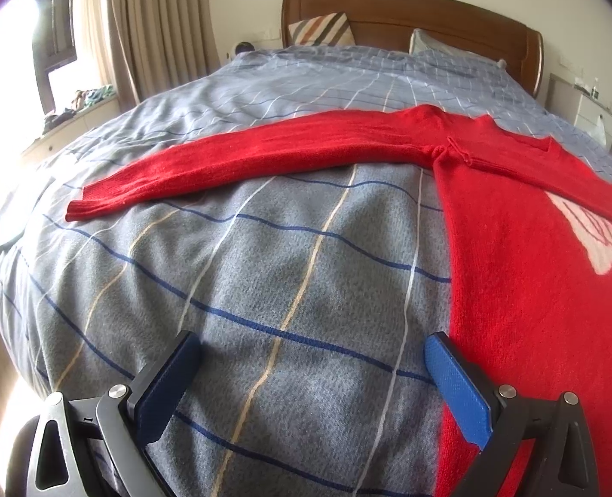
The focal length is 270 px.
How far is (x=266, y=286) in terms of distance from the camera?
0.353 ft

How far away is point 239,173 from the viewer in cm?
16.8

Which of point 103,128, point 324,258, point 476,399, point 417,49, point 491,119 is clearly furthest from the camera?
point 417,49

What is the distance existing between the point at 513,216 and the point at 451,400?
12.7 cm

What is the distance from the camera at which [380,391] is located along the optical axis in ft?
0.274

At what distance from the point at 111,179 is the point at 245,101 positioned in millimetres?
246

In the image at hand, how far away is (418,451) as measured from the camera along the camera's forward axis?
68mm

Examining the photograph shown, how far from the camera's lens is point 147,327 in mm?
95

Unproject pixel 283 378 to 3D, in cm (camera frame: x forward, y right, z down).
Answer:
(8.7, -0.8, 4.6)

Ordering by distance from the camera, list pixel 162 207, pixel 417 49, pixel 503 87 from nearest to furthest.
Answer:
pixel 162 207 < pixel 503 87 < pixel 417 49

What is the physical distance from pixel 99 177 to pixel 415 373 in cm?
32.0

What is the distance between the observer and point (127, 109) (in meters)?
1.286

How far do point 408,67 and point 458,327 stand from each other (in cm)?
120.1

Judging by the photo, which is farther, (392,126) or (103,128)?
(103,128)

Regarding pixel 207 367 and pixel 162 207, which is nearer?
pixel 207 367

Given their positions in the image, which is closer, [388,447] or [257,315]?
[388,447]

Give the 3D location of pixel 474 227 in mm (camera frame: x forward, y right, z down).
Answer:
(126, 93, -12)

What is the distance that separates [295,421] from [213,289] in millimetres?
63

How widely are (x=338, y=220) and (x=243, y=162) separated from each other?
0.084m

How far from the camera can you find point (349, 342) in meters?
0.094

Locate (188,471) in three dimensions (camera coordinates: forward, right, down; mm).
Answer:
(63, -43, 79)

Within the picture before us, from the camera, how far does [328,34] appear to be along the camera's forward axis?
1.272 meters

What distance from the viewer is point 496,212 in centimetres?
13.6
